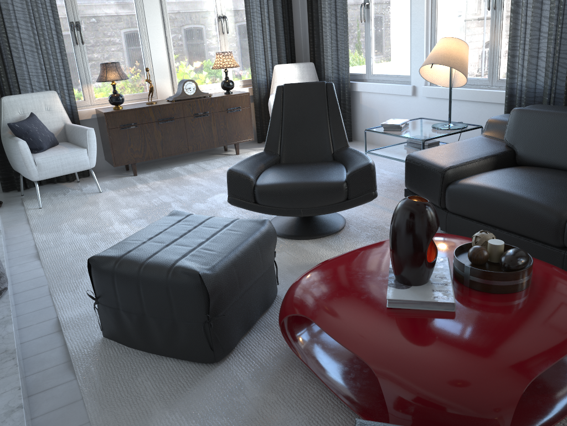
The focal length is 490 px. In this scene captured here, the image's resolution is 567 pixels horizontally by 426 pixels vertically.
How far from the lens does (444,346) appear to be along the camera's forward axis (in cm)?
132

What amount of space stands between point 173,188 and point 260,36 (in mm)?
2107

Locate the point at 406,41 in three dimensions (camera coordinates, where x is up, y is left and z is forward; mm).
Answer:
(1345, -1097, 4367)

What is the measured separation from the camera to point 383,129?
3.53 meters

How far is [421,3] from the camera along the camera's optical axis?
4058 mm

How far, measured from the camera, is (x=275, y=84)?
526 cm

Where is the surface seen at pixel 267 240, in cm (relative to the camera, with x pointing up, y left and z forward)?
(-20, 7, 206)

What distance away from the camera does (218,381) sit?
1697 mm

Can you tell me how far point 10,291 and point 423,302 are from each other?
6.11 feet

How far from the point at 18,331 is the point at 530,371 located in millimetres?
1975

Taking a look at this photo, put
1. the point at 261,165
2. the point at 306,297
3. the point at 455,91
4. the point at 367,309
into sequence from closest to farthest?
the point at 367,309
the point at 306,297
the point at 261,165
the point at 455,91

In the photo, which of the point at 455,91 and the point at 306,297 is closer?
the point at 306,297

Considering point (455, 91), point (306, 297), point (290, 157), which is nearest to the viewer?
point (306, 297)

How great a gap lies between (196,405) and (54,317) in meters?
0.97

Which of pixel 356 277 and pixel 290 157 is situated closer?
pixel 356 277

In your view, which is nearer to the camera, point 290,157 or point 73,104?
point 290,157

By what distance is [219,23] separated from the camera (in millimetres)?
5015

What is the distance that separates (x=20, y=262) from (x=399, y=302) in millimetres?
2293

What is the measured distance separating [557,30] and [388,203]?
1501mm

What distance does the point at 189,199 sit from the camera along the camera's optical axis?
365cm

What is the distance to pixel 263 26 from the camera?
5.11 m

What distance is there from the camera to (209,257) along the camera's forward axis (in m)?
1.80

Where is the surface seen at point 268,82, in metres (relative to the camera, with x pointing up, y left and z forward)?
(1.19, 0.16, 5.28)
